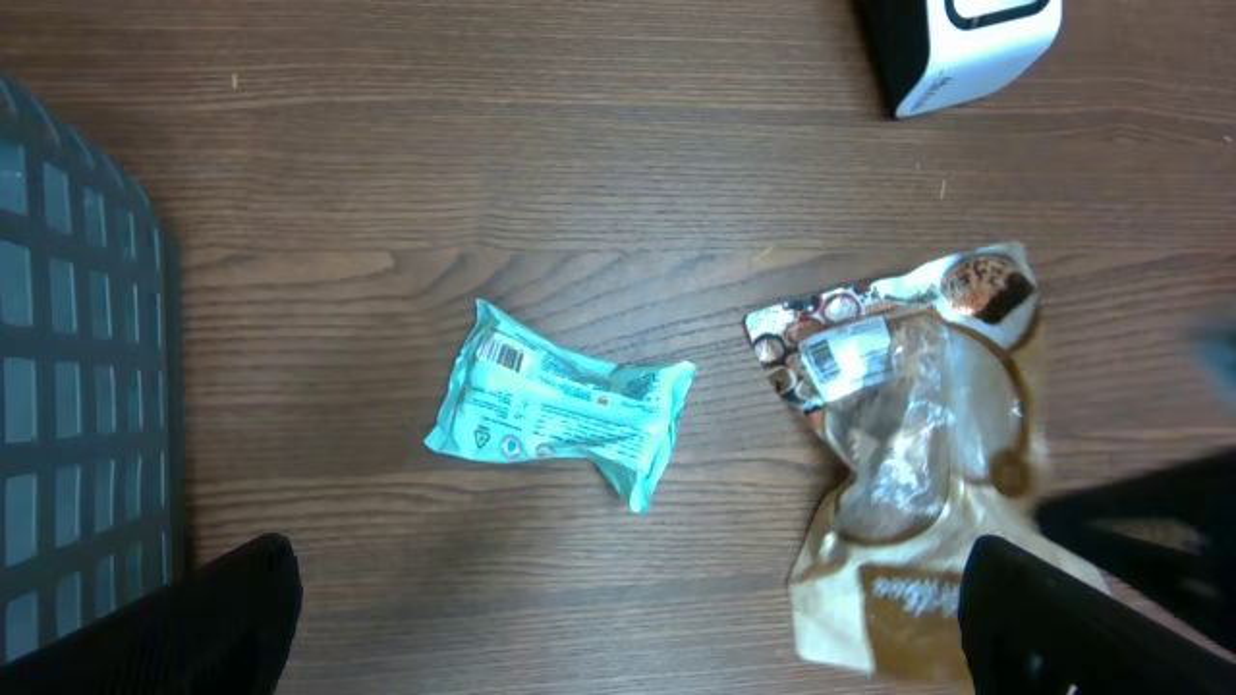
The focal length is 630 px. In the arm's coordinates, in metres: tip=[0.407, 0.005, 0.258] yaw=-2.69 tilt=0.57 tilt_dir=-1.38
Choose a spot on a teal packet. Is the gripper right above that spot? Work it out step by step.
Teal packet: at (543, 404)
Spot straight below the gripper: (545, 457)
Error right in the picture ≈ -0.001 m
Error up in the picture ≈ 0.027 m
Picture right, in the arm's axes = (cos(yaw), sin(yaw)) = (cos(-2.69), sin(-2.69)) = (-0.900, -0.436)
Picture up, in the arm's axes = (-sin(yaw), cos(yaw)) = (0.436, -0.900)
Move = error right * picture right + error up * picture up = -0.001 * (-0.900, -0.436) + 0.027 * (0.436, -0.900) = (0.013, -0.024) m
New position = tip + move = (0.407, 0.005) + (0.013, -0.024) = (0.420, -0.019) m
Length of the move = sqrt(0.013^2 + (-0.024)^2) = 0.027 m
Lined up (within 0.02 m)? 0.027 >= 0.02, so no
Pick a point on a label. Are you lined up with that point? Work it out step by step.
Label: at (846, 350)
Spot straight below the gripper: (545, 457)
Error right in the picture ≈ 0.186 m
Error up in the picture ≈ 0.062 m
Picture right, in the arm's axes = (cos(yaw), sin(yaw)) = (cos(-2.69), sin(-2.69)) = (-0.900, -0.436)
Picture up, in the arm's axes = (-sin(yaw), cos(yaw)) = (0.436, -0.900)
Move = error right * picture right + error up * picture up = 0.186 * (-0.900, -0.436) + 0.062 * (0.436, -0.900) = (-0.140, -0.137) m
New position = tip + move = (0.407, 0.005) + (-0.140, -0.137) = (0.267, -0.132) m
Length of the move = sqrt((-0.140)^2 + (-0.137)^2) = 0.196 m
Lined up (within 0.02 m)? 0.196 >= 0.02, so no
